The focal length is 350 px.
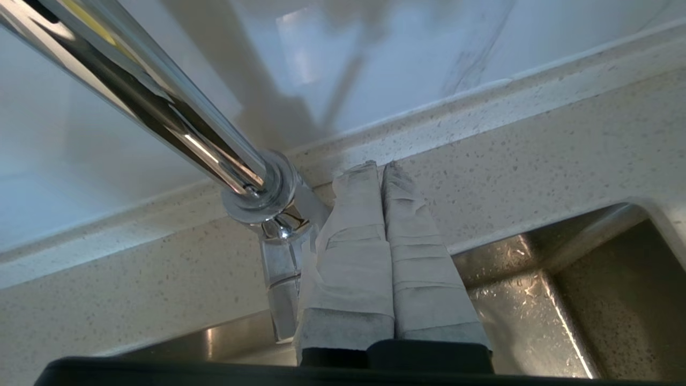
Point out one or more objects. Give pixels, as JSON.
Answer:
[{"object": "faucet", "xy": [257, 193]}]

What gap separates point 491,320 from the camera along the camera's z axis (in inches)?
17.88

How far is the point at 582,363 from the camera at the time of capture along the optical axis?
41.1 centimetres

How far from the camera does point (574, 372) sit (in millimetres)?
417

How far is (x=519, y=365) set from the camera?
1.396 ft

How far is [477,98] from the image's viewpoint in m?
0.29

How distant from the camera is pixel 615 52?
0.28 m

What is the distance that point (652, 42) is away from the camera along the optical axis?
28.0 centimetres

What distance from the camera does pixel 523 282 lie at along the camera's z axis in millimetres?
457
